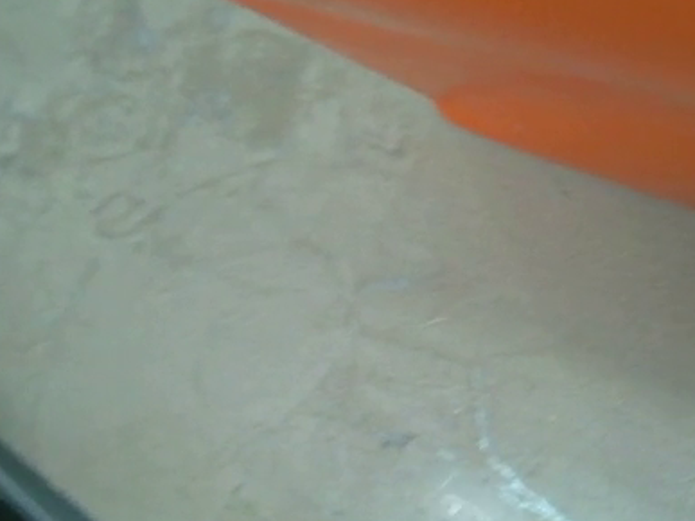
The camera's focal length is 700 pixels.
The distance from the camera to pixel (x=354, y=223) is 9.0 inches.
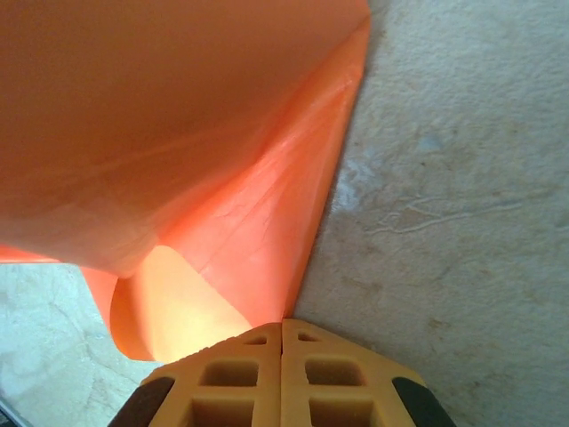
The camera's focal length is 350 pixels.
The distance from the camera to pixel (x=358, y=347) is 3.0 inches.
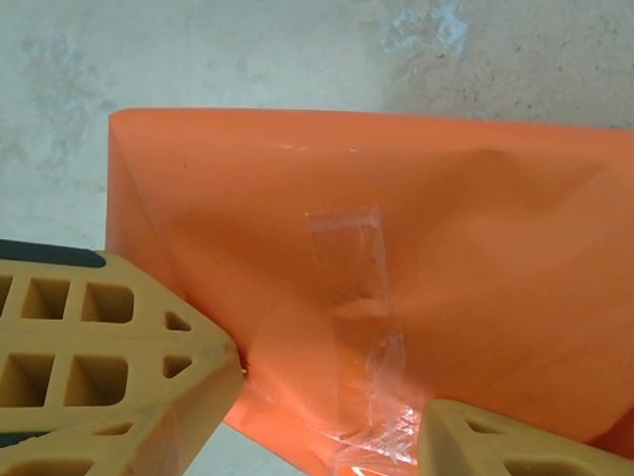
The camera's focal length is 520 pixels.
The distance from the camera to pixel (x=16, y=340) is 3.7 inches.
